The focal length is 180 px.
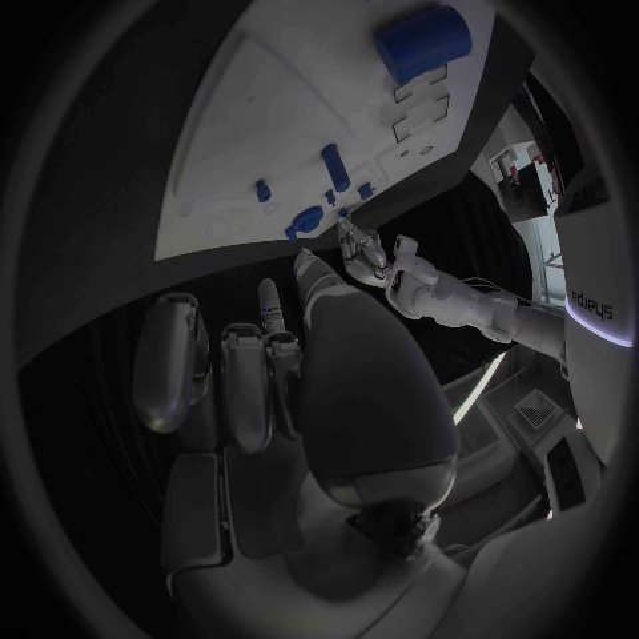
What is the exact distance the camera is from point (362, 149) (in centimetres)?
18.4

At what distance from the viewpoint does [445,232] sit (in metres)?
0.99

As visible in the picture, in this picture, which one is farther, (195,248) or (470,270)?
(470,270)

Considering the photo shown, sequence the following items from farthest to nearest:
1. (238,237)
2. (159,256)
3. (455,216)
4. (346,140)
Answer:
(455,216), (238,237), (159,256), (346,140)

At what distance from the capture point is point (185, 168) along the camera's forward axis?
87mm

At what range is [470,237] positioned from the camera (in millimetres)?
943

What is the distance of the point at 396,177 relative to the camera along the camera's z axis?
0.968ft

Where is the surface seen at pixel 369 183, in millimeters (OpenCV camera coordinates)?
(95, -190, 271)

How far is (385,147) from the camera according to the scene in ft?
0.63

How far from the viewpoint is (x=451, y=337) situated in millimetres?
1052

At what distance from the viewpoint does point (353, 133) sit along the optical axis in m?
0.15

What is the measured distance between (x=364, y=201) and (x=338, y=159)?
267 mm

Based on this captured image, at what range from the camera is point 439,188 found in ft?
1.64

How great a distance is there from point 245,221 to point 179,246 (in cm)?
9.5

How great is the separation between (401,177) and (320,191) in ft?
0.65

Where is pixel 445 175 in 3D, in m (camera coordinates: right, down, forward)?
(0.378, -0.334, 0.372)

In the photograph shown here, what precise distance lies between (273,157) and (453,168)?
20.10 inches

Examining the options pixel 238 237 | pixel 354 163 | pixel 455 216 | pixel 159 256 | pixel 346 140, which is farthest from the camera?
pixel 455 216

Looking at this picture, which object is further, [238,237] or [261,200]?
[238,237]

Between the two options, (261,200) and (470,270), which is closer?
(261,200)

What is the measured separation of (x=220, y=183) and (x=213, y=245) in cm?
13.7

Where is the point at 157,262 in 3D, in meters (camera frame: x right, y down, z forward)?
(-0.215, -0.061, 0.183)

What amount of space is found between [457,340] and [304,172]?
138.8 cm
